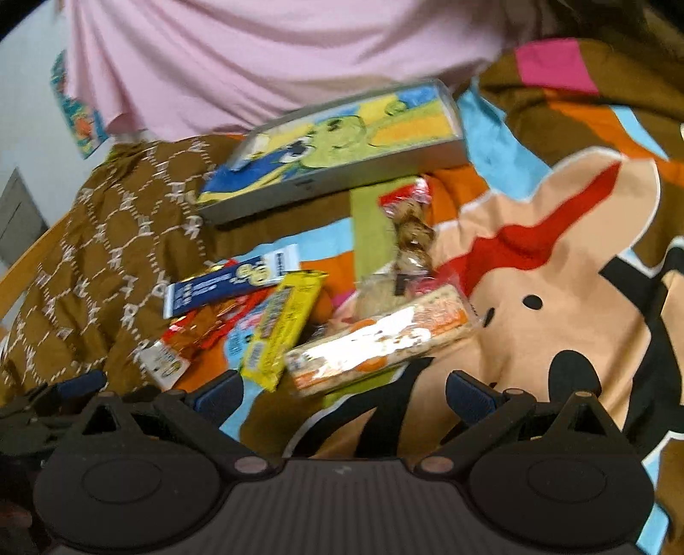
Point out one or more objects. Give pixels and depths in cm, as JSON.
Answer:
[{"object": "cartoon-print bedspread", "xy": [556, 277], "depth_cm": 18.2}]

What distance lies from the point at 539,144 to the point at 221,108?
1.773ft

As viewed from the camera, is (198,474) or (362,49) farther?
(362,49)

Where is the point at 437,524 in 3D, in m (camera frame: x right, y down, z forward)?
(0.015, 0.036, 0.040)

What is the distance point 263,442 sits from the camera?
203mm

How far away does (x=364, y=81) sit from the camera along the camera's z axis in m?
0.432

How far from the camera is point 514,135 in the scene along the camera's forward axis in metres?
0.285

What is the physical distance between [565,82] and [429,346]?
0.327m

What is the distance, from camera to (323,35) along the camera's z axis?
40.3cm

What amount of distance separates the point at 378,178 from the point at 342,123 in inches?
8.39

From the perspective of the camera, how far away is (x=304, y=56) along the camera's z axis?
16.97 inches

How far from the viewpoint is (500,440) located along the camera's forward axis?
64 millimetres

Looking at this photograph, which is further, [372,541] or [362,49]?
[362,49]

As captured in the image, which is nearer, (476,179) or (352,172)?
(476,179)

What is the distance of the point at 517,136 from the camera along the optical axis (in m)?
0.282

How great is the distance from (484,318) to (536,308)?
37 mm

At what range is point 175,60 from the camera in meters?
0.414

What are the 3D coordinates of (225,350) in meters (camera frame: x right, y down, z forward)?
(-0.119, 0.054, 0.299)
